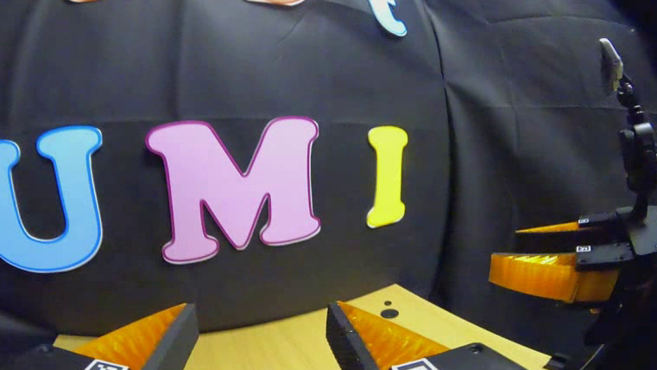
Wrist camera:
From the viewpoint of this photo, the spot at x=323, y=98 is 0.647 m away.
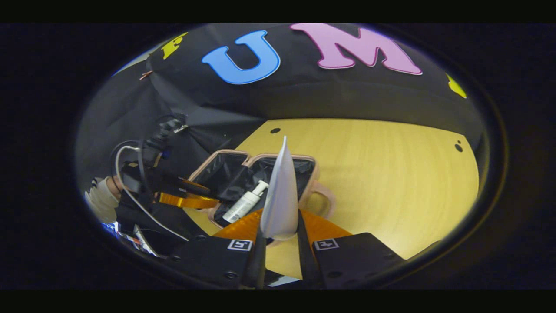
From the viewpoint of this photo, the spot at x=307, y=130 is 0.530 m away.
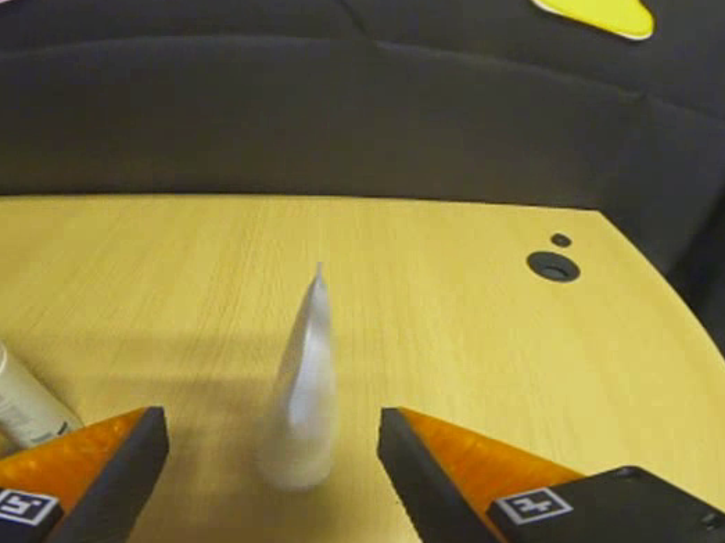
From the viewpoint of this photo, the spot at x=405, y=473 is 0.119 m away.
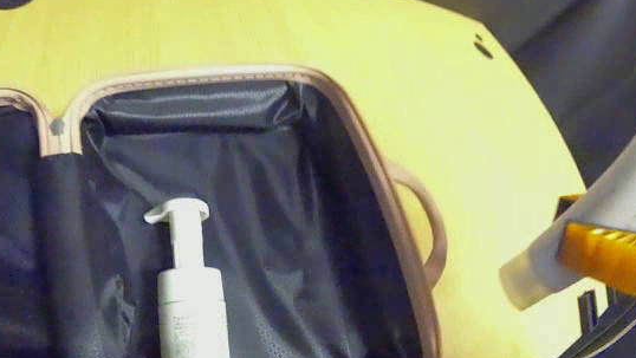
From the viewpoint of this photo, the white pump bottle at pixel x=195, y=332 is 0.215 m away.
